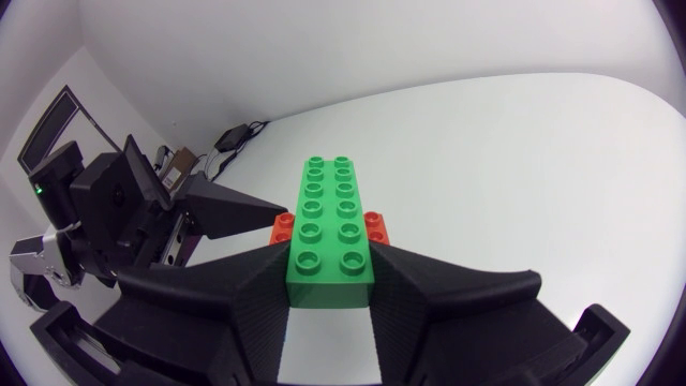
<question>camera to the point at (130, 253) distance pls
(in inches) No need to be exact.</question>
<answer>4 inches.</answer>
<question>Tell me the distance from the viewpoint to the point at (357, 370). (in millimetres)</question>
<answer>231 millimetres.</answer>
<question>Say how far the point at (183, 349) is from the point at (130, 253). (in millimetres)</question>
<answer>130 millimetres.</answer>
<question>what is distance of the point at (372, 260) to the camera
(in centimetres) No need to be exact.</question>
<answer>9 centimetres.</answer>
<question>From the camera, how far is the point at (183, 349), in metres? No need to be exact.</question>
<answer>0.03 metres.</answer>
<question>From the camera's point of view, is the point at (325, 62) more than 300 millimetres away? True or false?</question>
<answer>True.</answer>
